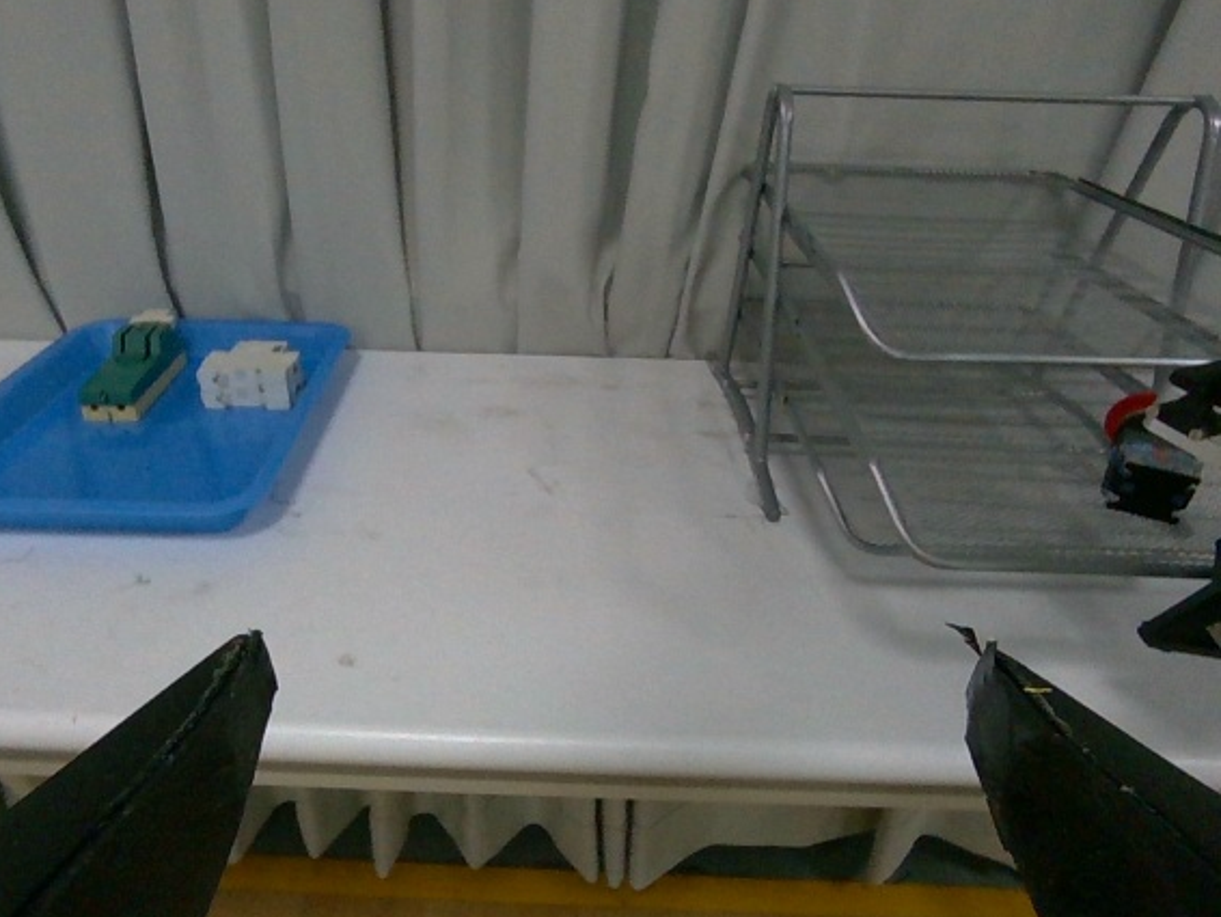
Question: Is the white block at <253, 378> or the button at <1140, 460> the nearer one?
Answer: button

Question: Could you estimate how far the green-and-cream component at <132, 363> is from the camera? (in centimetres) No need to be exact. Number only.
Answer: 74

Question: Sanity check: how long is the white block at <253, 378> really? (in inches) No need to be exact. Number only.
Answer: 3

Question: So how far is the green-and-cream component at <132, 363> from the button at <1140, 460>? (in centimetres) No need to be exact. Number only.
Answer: 72

